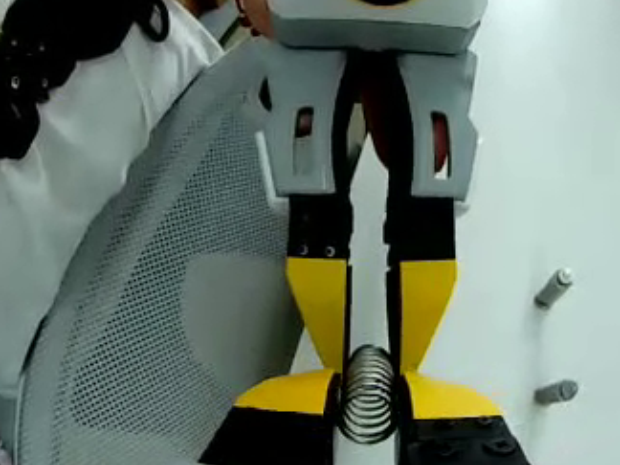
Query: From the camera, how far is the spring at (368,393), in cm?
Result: about 11 cm
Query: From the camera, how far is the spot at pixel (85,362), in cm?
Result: about 22 cm
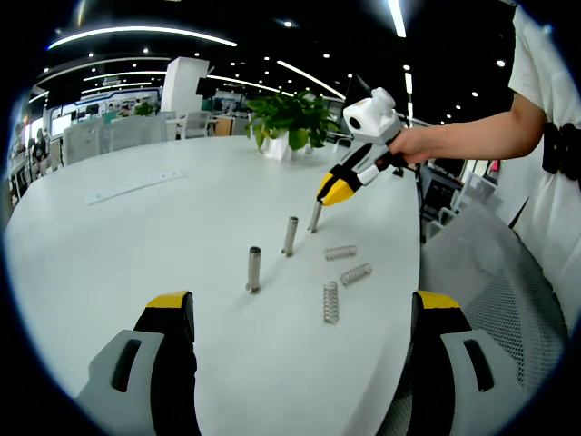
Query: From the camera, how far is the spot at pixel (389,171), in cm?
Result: about 114 cm
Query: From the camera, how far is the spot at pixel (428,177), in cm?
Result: about 232 cm
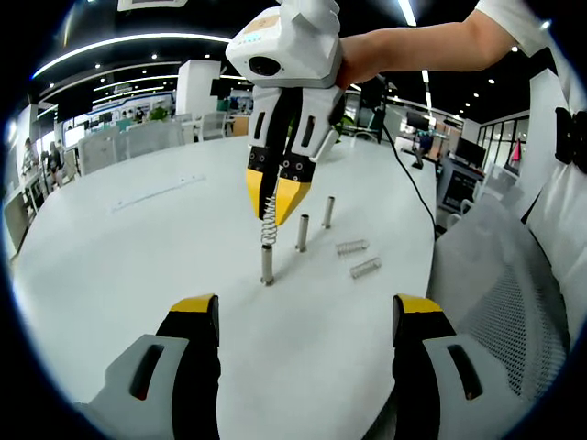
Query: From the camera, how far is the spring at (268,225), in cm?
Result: about 18 cm
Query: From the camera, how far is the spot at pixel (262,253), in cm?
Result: about 20 cm
